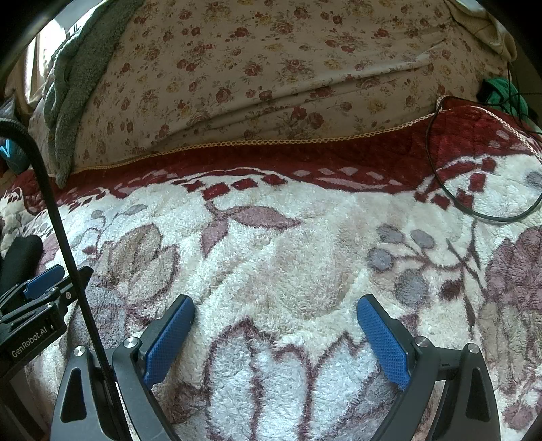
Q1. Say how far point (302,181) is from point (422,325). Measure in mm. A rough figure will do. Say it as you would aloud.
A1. one hundred sixty-six millimetres

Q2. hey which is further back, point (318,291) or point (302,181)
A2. point (302,181)

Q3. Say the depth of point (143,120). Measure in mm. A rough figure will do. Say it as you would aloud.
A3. two hundred seventy-six millimetres

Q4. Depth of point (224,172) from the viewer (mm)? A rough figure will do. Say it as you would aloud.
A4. two hundred twenty-five millimetres

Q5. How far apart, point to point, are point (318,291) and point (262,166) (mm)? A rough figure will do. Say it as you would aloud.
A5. one hundred sixty-six millimetres

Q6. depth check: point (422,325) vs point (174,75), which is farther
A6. point (174,75)

